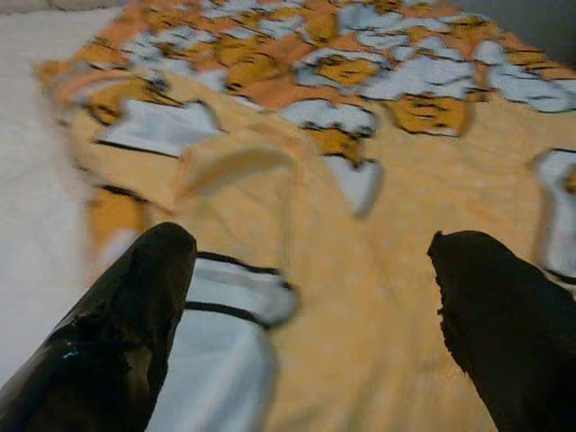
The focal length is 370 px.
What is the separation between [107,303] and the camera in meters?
0.062

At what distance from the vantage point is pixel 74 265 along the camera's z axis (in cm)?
31.5

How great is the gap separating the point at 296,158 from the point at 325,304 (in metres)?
0.153

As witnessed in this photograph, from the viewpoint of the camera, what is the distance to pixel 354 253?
300mm

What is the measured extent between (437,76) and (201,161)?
428 mm

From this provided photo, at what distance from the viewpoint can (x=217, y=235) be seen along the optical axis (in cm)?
27.7

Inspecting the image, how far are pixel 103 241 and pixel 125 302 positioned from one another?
0.805ft

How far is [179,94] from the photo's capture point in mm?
431

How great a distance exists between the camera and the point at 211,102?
42.0cm

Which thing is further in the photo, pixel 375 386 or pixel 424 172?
pixel 424 172

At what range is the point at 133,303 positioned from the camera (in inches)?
2.60

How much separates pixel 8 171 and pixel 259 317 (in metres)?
0.385

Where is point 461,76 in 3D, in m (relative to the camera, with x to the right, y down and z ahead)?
(0.267, -0.211, 0.559)

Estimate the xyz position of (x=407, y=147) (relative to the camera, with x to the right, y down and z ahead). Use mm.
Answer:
(135, -74, 414)

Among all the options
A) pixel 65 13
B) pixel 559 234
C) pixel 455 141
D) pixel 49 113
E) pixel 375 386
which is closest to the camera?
pixel 375 386

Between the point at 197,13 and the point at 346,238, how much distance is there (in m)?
0.843

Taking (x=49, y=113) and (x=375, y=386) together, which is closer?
(x=375, y=386)

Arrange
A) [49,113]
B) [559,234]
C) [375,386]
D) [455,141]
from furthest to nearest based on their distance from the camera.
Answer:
[49,113] > [455,141] > [559,234] > [375,386]

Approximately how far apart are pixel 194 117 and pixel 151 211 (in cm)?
13.9

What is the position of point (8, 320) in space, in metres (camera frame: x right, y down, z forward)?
(-0.219, 0.085, 0.282)

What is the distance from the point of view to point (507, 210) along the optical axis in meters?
0.330

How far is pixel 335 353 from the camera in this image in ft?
0.793

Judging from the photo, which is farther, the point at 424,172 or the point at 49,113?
the point at 49,113
